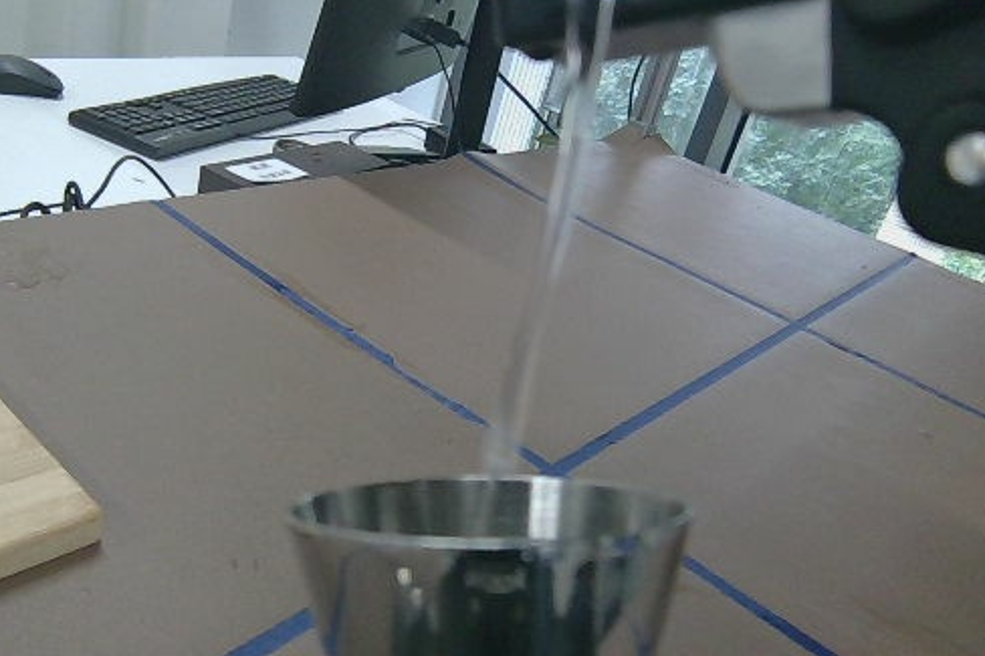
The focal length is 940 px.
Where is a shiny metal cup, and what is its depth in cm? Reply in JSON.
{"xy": [489, 610], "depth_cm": 9.4}
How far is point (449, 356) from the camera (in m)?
0.637
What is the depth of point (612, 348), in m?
0.705
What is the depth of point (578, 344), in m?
0.698
